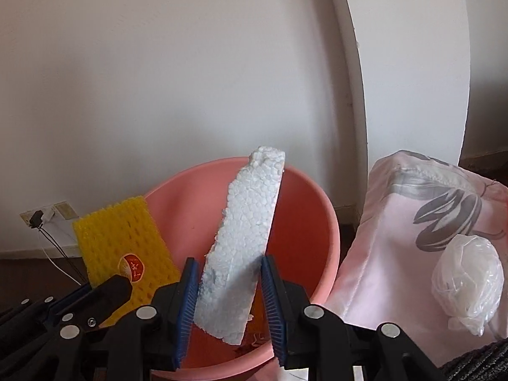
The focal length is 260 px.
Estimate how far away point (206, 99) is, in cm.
56.7
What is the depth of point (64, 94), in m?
0.57
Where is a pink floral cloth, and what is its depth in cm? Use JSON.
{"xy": [396, 214], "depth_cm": 19.0}
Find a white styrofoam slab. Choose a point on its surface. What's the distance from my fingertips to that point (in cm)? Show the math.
Where the fingertips would meet: at (231, 268), depth ≈ 12.9 cm
White styrofoam slab: at (242, 243), depth ≈ 12.3 cm
Ahead = object depth − fingertip depth = 12.3 − 12.9 = -0.6 cm
Right of the fingertips ≈ 0.5 cm
Down from the fingertips ≈ -1.4 cm
Total distance = √(ahead² + right² + down²) = √((-0.6)² + 0.5² + (-1.4)²) = 1.6 cm
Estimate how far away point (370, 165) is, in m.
0.50
